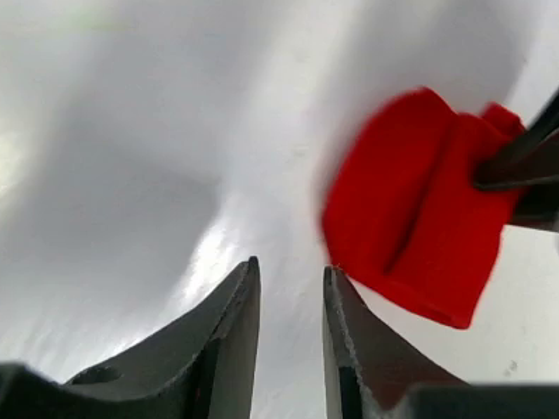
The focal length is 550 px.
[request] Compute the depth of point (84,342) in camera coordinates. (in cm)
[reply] 19.3 cm.
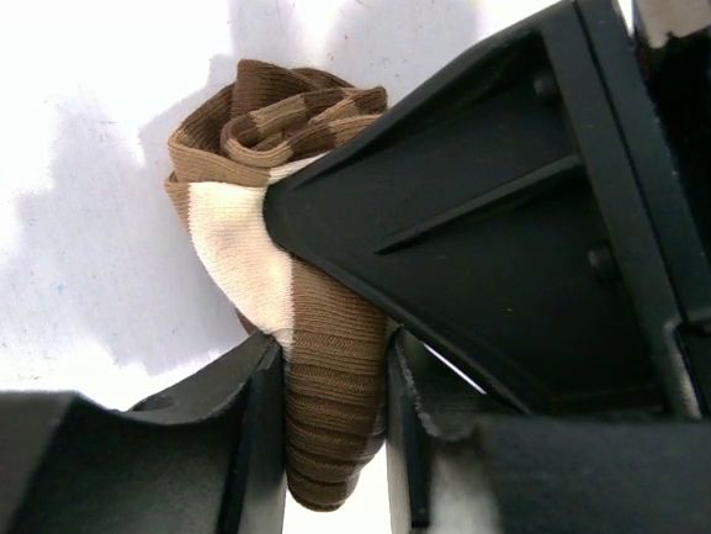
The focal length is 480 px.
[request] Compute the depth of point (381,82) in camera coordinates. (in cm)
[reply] 14.5 cm.
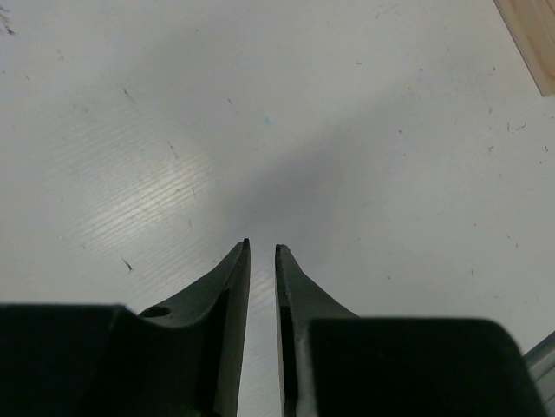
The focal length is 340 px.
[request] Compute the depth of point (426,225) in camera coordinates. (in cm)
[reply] 33.7 cm.
